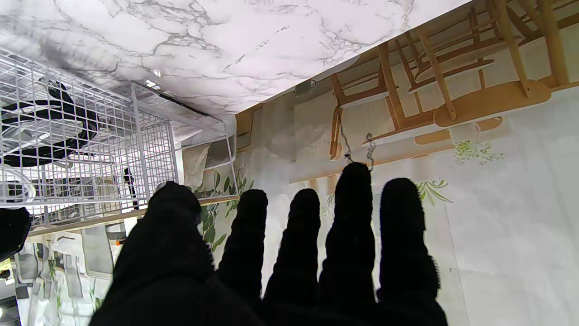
Estimate the real-world distance between pixel (466, 231) and pixel (49, 242). -> 110.4 inches
How far is pixel (450, 182) away from pixel (542, 216)? -> 5.5 inches
Judging from the image, how far is pixel (526, 95) from pixel (521, 143)? -> 3.7 inches
